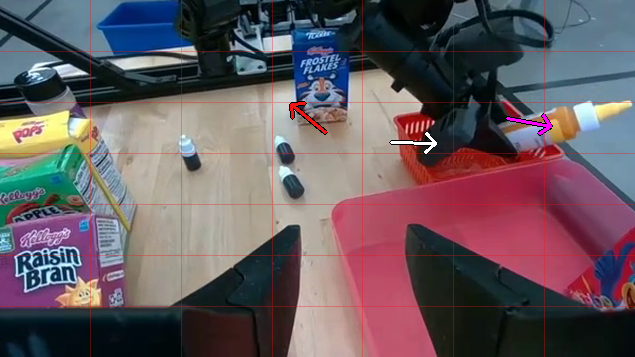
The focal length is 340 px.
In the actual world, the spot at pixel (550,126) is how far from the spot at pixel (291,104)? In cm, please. Roughly 35 cm.
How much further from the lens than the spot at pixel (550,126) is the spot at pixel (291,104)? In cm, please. It's 21 cm deeper.
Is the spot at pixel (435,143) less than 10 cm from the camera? No
